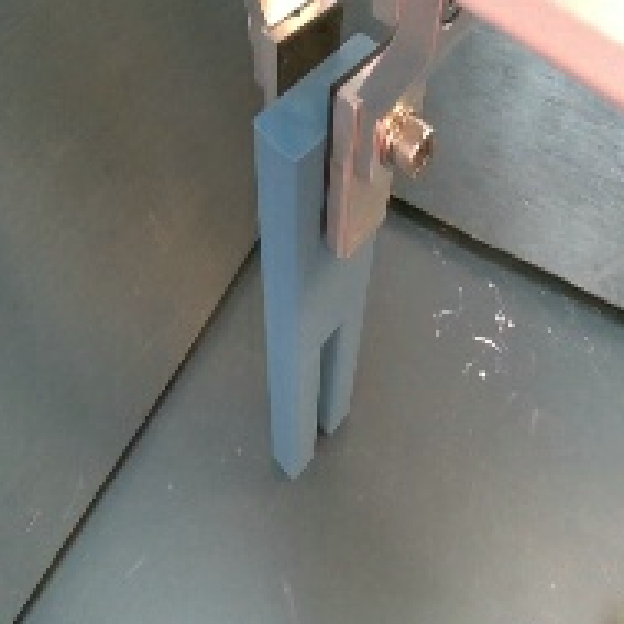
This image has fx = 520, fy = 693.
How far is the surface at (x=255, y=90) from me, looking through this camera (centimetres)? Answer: That's 30.2 cm.
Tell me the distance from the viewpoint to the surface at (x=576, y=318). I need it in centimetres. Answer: About 28.4 cm.
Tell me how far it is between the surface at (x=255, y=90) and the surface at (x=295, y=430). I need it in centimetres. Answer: It comes to 15.9 cm.
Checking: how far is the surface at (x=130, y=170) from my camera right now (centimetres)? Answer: The depth is 24.7 cm.
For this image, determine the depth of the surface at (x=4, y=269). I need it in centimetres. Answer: 20.8 cm.
